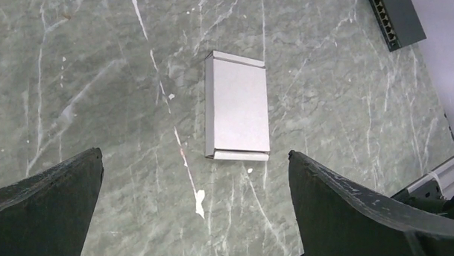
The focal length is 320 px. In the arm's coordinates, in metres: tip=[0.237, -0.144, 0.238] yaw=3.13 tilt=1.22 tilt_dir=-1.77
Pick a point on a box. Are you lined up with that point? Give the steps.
Box: at (237, 119)
Going straight down, the gripper lands at: (103, 186)
Offset right in the image ≈ 0.148 m
Offset up in the image ≈ 0.087 m
Image right, in the arm's axes = (cos(yaw), sin(yaw)) = (cos(3.13), sin(3.13)) = (-1.000, 0.012)
Image up, in the arm's axes = (-sin(yaw), cos(yaw)) = (-0.012, -1.000)
Move = offset right × image right + offset up × image up = 0.148 × (-1.000, 0.012) + 0.087 × (-0.012, -1.000) = (-0.149, -0.085) m
Target = tip + move = (0.237, -0.144) + (-0.149, -0.085) = (0.088, -0.229) m
Distance to move = √((-0.149)² + (-0.085)²) = 0.172 m
Lined up (within 0.02 m)? 0.172 ≥ 0.02, so no
